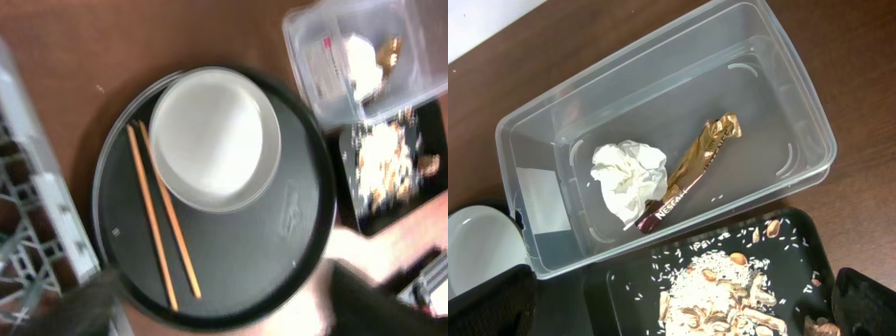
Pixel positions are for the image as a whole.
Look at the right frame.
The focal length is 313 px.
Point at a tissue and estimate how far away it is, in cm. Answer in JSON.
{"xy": [628, 179], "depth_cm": 35.3}
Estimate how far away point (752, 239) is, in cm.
35.4
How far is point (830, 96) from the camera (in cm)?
35.1
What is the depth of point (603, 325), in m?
0.38
